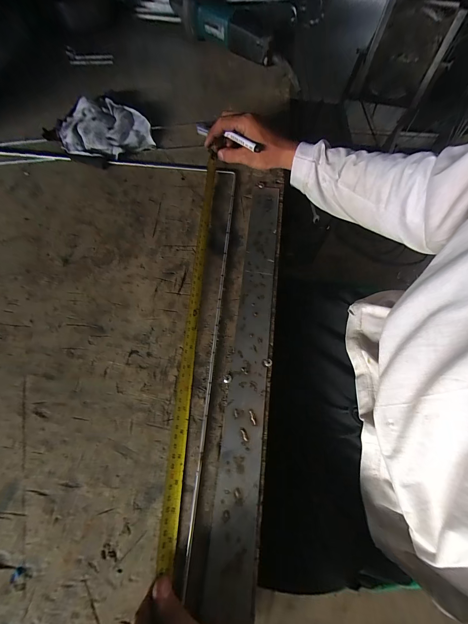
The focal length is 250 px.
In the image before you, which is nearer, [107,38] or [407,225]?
[407,225]

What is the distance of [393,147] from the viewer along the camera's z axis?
1.59m

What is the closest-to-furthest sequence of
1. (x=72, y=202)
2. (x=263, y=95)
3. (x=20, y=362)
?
(x=20, y=362)
(x=72, y=202)
(x=263, y=95)

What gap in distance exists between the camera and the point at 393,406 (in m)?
0.27

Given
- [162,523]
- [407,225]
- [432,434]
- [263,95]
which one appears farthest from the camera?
[263,95]

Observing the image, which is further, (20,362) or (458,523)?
(20,362)

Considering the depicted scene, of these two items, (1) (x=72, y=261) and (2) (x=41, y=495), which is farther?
(1) (x=72, y=261)

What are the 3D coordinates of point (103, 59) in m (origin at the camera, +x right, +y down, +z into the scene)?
(-0.293, -0.565, 0.558)

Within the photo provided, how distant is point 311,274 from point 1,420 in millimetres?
1283

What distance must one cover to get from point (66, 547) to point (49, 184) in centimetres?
51.7

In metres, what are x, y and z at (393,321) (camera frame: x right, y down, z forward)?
(0.188, 0.011, 0.293)

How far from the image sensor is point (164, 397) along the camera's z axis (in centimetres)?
31.1

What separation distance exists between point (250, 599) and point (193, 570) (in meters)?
0.06

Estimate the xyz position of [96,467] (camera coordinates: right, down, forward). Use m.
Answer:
(-0.155, 0.176, 0.282)

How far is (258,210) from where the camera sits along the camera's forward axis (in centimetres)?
42.6

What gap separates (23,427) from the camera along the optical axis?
0.973ft

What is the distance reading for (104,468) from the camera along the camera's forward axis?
0.926 feet

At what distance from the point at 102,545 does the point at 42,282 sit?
337 mm

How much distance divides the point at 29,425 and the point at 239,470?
25.4cm

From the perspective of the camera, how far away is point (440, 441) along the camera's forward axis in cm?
22.9

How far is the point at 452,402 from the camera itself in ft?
0.72

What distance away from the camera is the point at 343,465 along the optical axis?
0.33m

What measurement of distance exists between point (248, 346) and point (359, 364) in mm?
152
